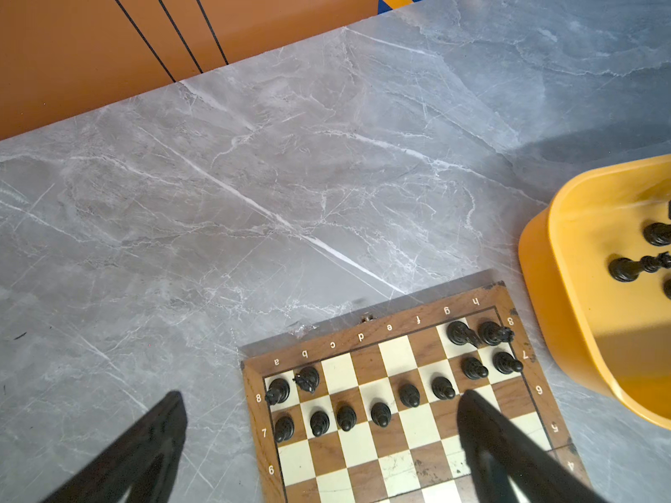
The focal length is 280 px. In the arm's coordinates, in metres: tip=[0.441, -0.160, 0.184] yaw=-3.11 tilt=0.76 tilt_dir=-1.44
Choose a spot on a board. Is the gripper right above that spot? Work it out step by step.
Board: pixel (404, 462)
Going straight down, the gripper lands at: (336, 365)
Offset right in the image ~ 0.051 m
Offset up in the image ~ -0.066 m
Image right, in the arm's axes = (cos(yaw), sin(yaw)) = (cos(-3.11), sin(-3.11)) = (-1.000, -0.032)
Image up, in the arm's axes = (-sin(yaw), cos(yaw)) = (0.032, -1.000)
Move = offset right * image right + offset up * image up = 0.051 * (-1.000, -0.032) + (-0.066) * (0.032, -1.000) = (-0.053, 0.064) m
New position = tip + move = (0.441, -0.160) + (-0.053, 0.064) = (0.388, -0.096) m
Length of the move = sqrt((-0.053)**2 + 0.064**2) = 0.083 m
Lined up (within 0.02 m)? 0.083 >= 0.02, so no
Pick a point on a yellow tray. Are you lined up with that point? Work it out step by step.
Yellow tray: pixel (644, 348)
Going straight down, the gripper lands at: (336, 365)
Offset right in the image ~ 0.253 m
Offset up in the image ~ 0.012 m
Image right, in the arm's axes = (cos(yaw), sin(yaw)) = (cos(-3.11), sin(-3.11)) = (-1.000, -0.032)
Image up, in the arm's axes = (-sin(yaw), cos(yaw)) = (0.032, -1.000)
Move = offset right * image right + offset up * image up = 0.253 * (-1.000, -0.032) + 0.012 * (0.032, -1.000) = (-0.253, -0.020) m
New position = tip + move = (0.441, -0.160) + (-0.253, -0.020) = (0.188, -0.180) m
Length of the move = sqrt((-0.253)**2 + (-0.020)**2) = 0.254 m
Lined up (within 0.02 m)? 0.254 >= 0.02, so no
